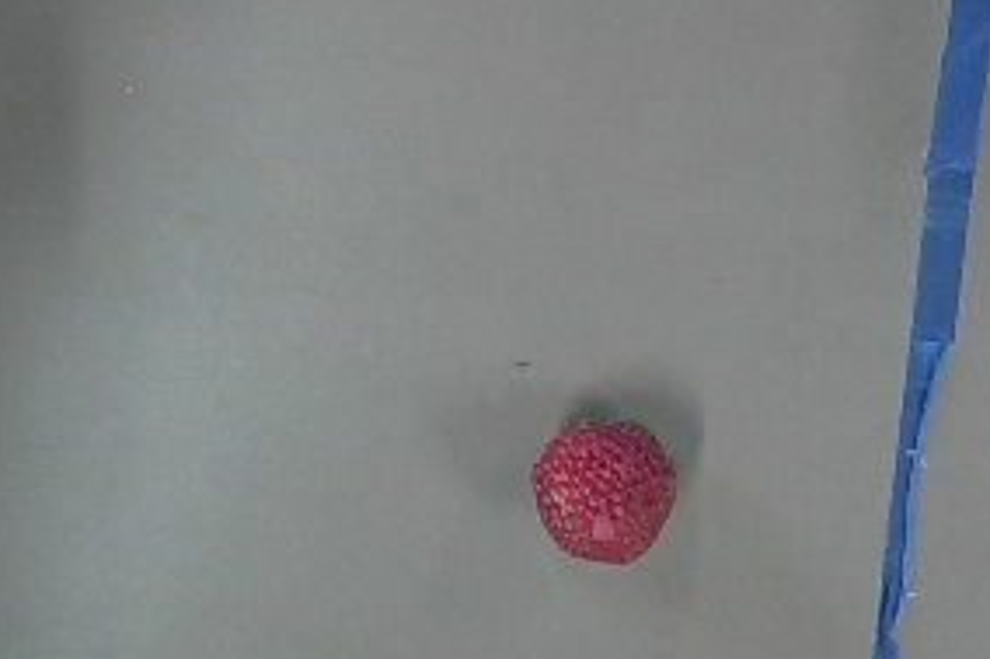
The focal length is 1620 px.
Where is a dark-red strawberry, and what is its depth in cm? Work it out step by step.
Position in the image: (604, 486)
Edge pixels: (604, 423), (604, 563)
Apparent size = 563 - 423 = 140 px
True size ~ 3.0 cm
Distance from the camera = focal length * true size / apparent size = 1620 * 3.0 / 140 = 34.7 cm
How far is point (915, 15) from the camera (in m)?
0.346
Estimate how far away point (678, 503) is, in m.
0.374
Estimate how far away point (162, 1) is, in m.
0.347
